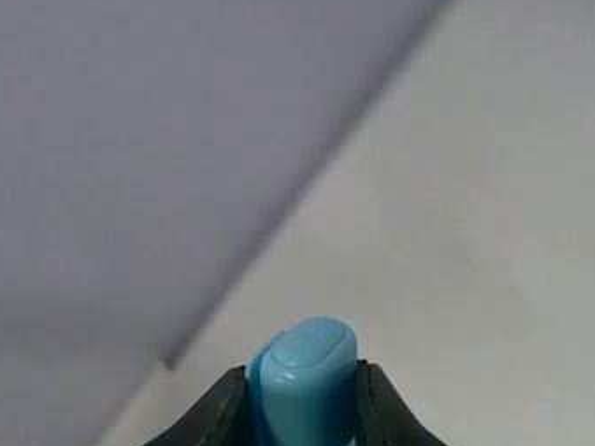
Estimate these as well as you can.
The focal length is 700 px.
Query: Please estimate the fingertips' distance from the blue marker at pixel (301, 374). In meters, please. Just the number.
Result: 0.020
